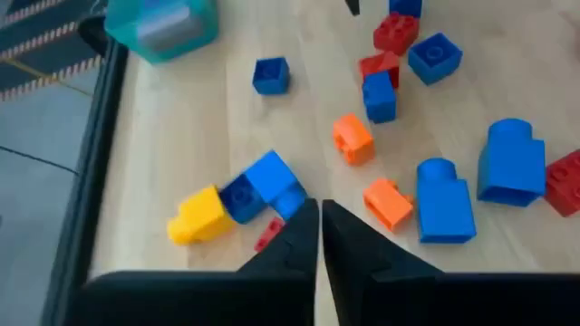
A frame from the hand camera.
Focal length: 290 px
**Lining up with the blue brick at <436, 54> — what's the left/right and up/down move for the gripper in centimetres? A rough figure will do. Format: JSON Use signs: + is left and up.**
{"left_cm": -12, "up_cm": 6}

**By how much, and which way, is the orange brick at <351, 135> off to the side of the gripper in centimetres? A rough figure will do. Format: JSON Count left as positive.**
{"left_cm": -4}

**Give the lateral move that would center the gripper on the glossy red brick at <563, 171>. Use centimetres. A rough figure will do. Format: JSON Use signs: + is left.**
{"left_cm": -17}

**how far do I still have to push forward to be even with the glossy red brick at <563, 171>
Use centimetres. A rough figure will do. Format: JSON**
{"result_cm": 8}

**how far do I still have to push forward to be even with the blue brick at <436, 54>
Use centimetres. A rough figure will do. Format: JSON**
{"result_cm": 18}

